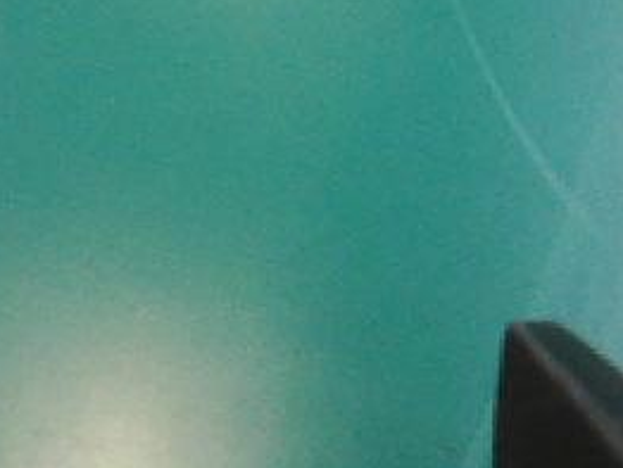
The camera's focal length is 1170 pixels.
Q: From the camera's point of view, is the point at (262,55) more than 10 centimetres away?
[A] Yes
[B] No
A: [A] Yes
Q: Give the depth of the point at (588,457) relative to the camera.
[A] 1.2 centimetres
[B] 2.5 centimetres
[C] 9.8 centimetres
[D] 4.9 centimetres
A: [C] 9.8 centimetres
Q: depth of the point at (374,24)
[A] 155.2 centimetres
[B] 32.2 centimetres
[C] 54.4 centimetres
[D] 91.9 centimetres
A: [B] 32.2 centimetres
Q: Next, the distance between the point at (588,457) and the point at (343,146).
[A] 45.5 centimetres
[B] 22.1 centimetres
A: [B] 22.1 centimetres
